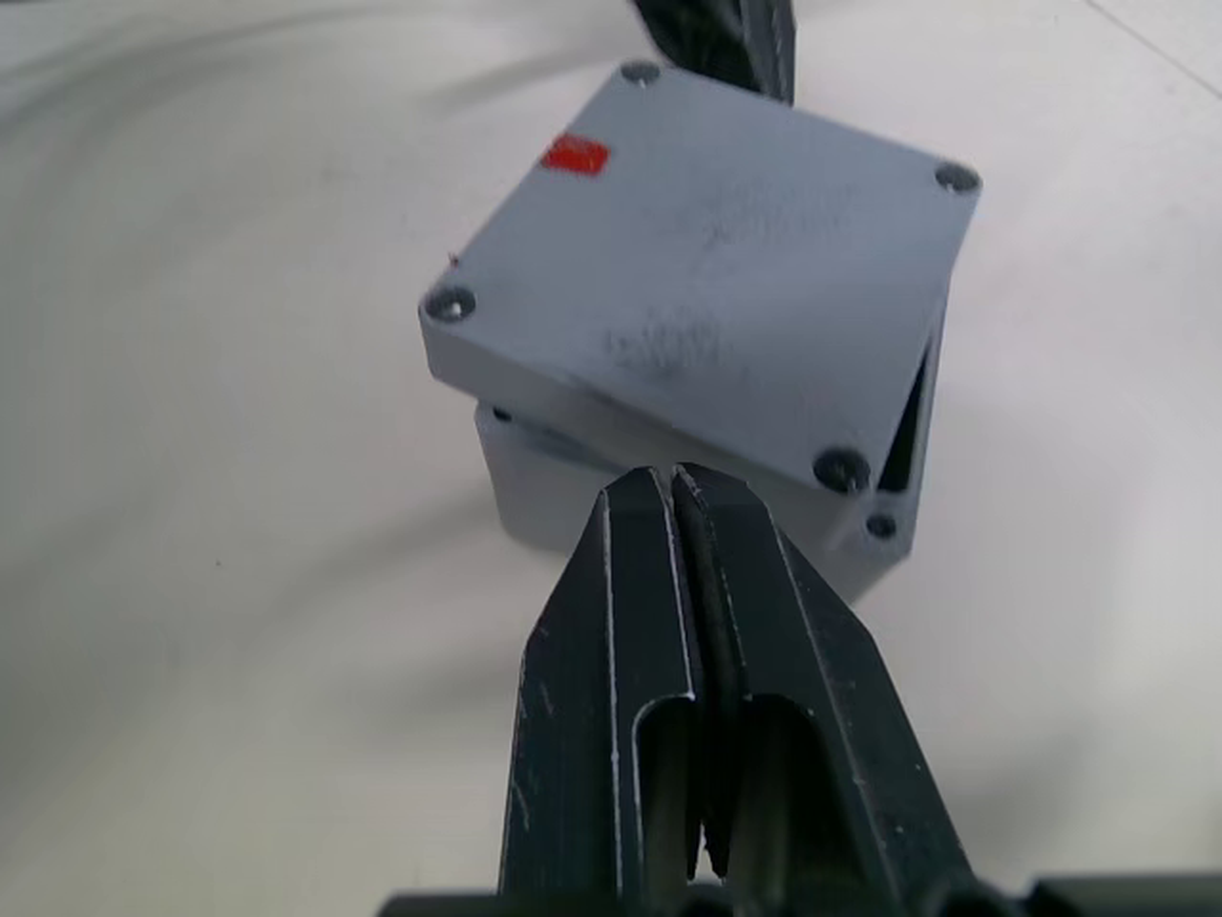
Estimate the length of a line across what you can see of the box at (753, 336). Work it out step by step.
True span: about 7.8 cm
Opposite edges: (440, 275), (936, 372)
Span in the image = sqrt((936 - 440)^2 + (372 - 275)^2) = 505 px
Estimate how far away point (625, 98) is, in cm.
13.5
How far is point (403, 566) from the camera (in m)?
0.142
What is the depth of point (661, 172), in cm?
12.3
